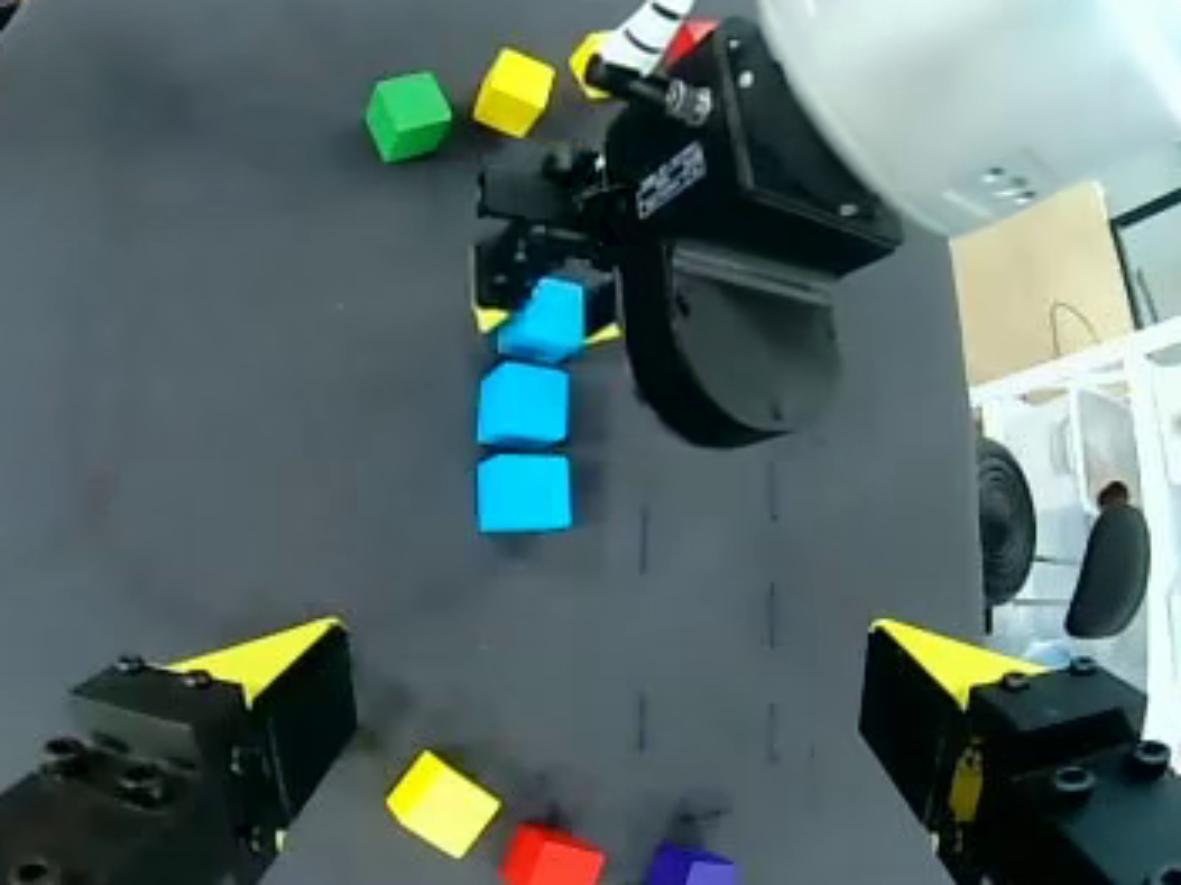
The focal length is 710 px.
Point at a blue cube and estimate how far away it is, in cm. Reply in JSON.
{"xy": [519, 482], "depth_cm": 28.8}
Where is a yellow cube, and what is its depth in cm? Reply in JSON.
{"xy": [435, 802], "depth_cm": 23.1}
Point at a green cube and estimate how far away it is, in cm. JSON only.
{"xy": [405, 119], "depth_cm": 30.2}
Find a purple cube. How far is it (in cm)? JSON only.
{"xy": [691, 879], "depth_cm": 27.2}
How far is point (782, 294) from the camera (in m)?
0.192
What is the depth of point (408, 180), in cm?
32.8
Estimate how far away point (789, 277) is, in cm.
19.4
